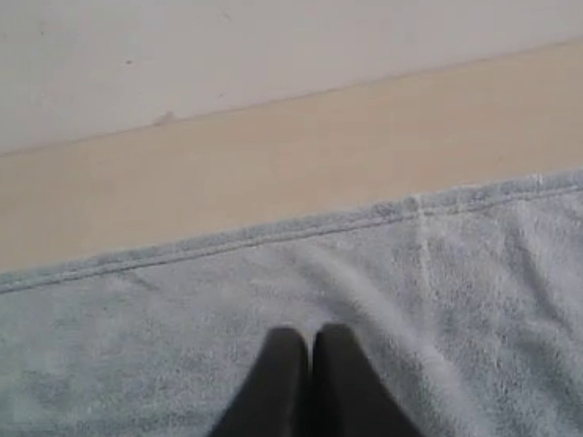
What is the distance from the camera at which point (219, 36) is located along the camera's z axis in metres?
0.658

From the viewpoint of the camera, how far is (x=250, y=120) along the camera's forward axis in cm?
68.8

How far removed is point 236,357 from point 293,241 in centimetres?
10.5

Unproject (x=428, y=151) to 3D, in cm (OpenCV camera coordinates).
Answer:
(10.1, -5.0, 56.8)

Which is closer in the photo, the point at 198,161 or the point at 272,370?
the point at 272,370

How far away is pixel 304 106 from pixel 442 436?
38.7 cm

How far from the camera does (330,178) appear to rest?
22.51 inches

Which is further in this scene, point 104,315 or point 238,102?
point 238,102

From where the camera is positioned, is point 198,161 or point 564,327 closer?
point 564,327

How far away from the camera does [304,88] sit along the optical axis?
27.29 inches

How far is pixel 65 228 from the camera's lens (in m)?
0.608

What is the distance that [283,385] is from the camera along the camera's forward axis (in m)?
0.096

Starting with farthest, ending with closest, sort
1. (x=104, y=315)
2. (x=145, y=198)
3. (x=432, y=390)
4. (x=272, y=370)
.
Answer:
(x=145, y=198), (x=104, y=315), (x=432, y=390), (x=272, y=370)

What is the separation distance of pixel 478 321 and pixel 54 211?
37.1 cm

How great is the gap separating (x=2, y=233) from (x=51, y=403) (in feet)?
0.729

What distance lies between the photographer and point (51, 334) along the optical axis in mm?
501

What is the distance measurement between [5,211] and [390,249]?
13.63 inches

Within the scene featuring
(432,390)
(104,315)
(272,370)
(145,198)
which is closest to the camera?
(272,370)

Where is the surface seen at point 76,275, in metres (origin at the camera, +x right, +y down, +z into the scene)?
(-0.149, 0.039, 0.546)

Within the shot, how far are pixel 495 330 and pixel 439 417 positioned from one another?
6.1 centimetres

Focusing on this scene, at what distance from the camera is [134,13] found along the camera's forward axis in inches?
25.35

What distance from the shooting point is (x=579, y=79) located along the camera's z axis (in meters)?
0.599

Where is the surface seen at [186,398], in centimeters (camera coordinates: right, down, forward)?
(-5.6, 9.6, 42.3)
